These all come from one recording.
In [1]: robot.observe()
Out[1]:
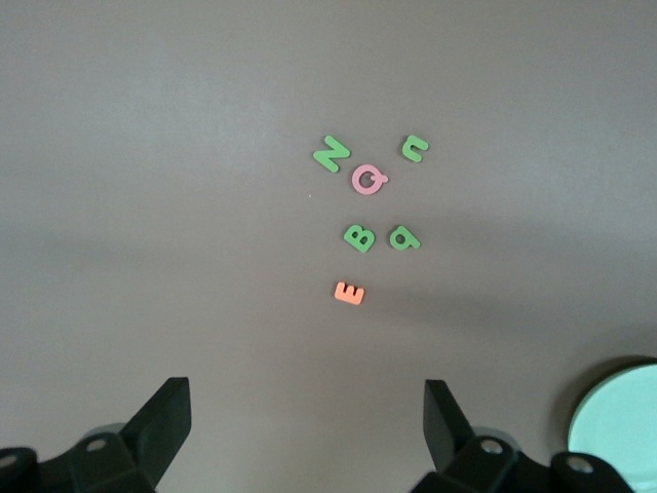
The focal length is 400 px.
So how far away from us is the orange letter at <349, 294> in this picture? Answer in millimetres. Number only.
465
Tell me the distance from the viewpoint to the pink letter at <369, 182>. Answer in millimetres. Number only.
446
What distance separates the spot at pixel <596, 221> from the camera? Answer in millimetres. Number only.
446
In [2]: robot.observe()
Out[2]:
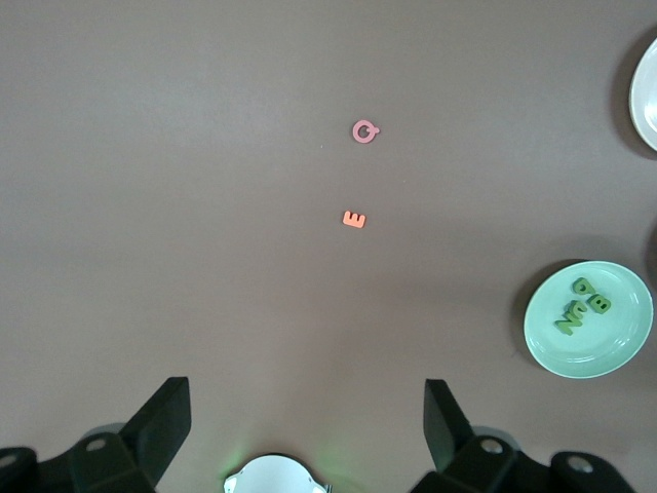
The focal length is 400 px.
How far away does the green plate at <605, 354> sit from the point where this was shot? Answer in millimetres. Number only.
651
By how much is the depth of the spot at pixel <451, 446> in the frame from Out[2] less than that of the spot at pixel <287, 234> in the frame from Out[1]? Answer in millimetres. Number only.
346
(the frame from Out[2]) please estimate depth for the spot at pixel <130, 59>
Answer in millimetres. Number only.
582
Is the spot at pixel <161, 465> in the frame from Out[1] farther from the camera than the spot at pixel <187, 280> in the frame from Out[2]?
no
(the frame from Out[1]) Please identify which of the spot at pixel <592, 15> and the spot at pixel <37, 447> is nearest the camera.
spot at pixel <592, 15>
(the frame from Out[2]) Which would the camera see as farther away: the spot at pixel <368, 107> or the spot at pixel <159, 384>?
spot at pixel <159, 384>
